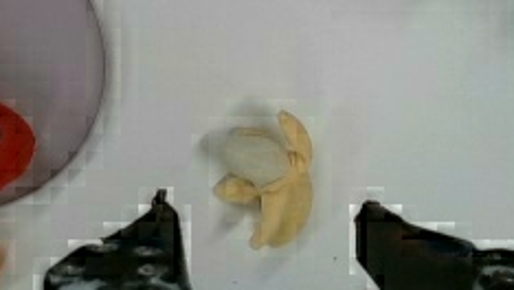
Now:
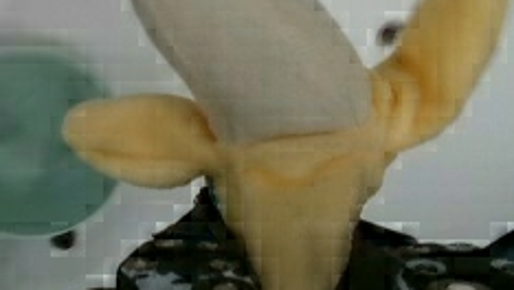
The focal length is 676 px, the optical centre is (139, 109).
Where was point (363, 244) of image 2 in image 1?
on the gripper
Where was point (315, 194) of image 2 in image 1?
out of view
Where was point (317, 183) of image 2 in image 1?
out of view
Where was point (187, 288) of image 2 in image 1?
on the gripper
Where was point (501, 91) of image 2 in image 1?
out of view
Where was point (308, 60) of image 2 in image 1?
out of view
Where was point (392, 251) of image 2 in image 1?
on the gripper
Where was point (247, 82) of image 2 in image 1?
out of view
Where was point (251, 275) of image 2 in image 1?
on the gripper
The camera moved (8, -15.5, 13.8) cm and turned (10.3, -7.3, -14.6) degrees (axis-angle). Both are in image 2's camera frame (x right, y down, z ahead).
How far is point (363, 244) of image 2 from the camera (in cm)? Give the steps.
Match in image 1: it moves with the camera, so can't triangulate
Estimated depth ≈ 14.6 cm
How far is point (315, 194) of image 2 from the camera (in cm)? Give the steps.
Match in image 1: out of view, so can't triangulate
Estimated depth ≈ 16.0 cm
